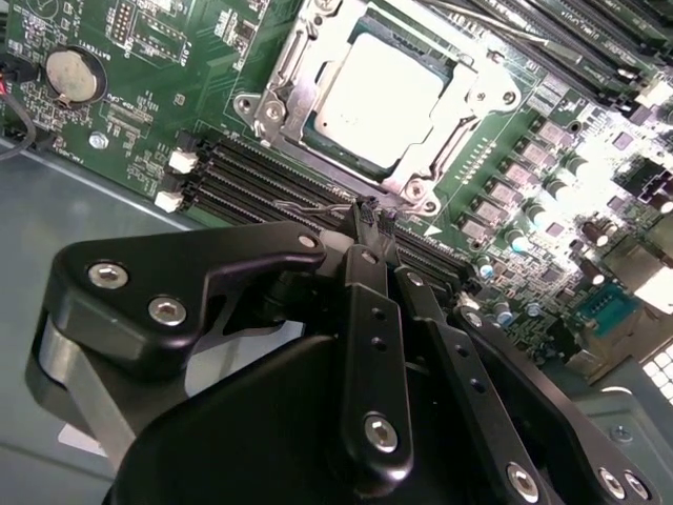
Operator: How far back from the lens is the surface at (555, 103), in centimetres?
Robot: ~16.9 centimetres
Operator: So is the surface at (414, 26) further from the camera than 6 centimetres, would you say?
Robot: yes
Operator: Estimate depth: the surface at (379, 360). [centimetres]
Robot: ~8.0 centimetres
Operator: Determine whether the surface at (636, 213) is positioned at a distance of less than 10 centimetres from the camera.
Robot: no
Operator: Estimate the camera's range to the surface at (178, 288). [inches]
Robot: ~3.1 inches
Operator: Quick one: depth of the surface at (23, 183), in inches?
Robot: ~7.3 inches
